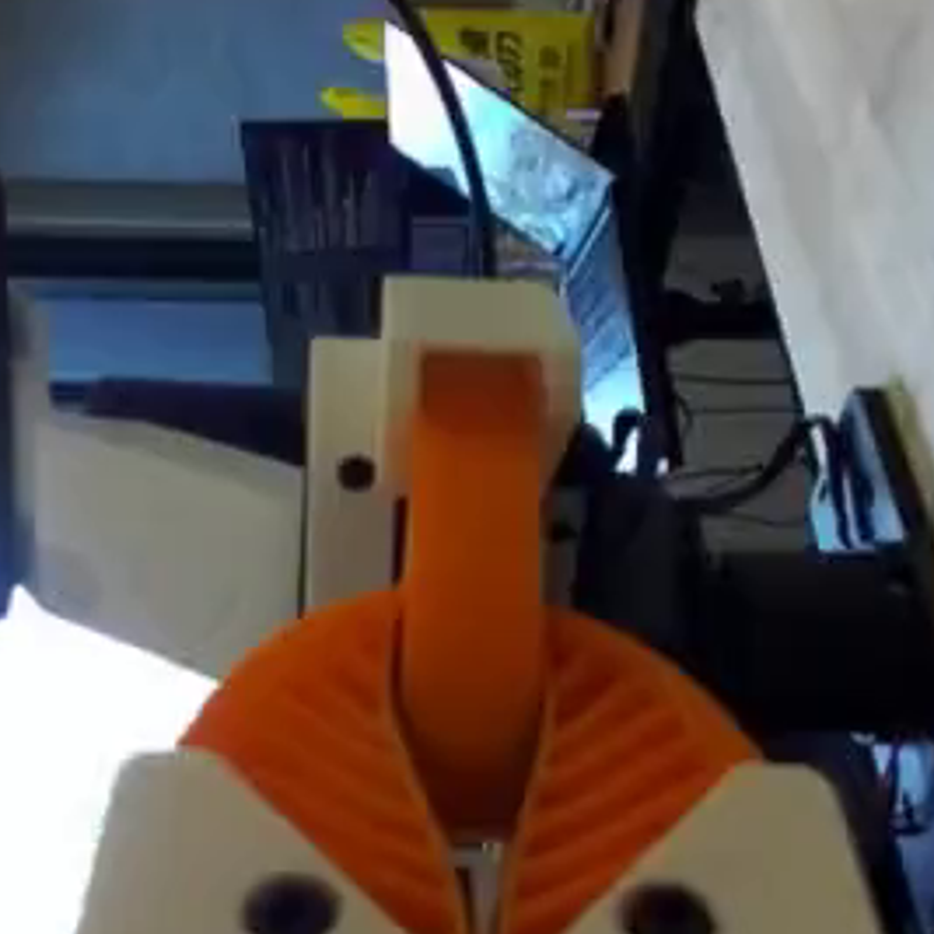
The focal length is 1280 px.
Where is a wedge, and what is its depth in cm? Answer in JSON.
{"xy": [480, 505], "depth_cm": 15.9}
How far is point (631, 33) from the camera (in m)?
1.66
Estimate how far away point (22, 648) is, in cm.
277.9
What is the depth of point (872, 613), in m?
0.41
